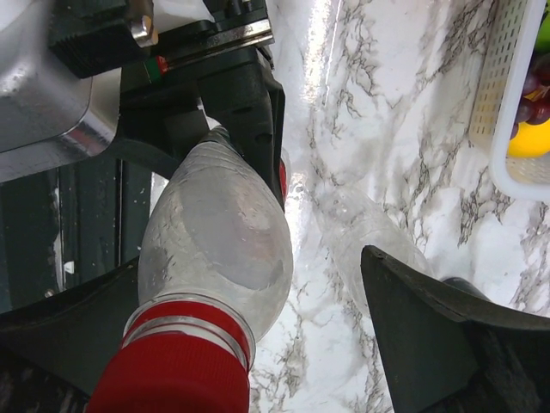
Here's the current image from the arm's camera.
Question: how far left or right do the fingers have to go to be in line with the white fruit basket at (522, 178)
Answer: 22.6 centimeters to the right

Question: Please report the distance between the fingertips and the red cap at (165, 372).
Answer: 8.8 centimeters

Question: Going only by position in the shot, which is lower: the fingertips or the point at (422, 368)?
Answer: the point at (422, 368)

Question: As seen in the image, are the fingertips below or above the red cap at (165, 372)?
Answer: above

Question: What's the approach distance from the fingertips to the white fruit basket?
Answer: 13.0 centimeters

